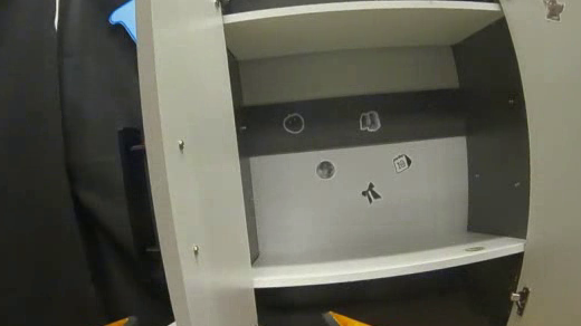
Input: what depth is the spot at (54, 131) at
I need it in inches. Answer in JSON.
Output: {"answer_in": 37.0}
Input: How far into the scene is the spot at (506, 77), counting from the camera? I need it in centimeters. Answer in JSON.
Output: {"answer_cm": 55.4}
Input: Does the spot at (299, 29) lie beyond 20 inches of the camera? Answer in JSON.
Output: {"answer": true}
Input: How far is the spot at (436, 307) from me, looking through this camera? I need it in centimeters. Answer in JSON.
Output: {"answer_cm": 67.2}
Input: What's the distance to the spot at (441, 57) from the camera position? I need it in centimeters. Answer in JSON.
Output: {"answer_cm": 78.9}
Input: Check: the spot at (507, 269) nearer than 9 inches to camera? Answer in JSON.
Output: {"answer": false}
